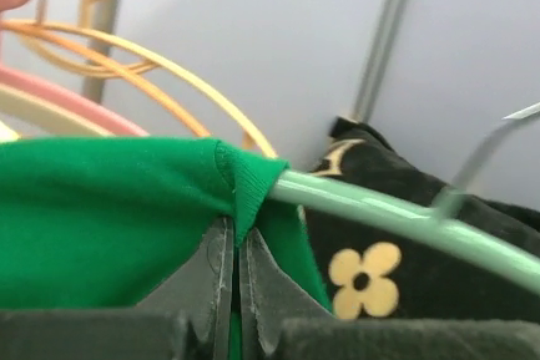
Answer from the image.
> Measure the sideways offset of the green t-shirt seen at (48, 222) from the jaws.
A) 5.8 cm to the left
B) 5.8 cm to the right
A) 5.8 cm to the left
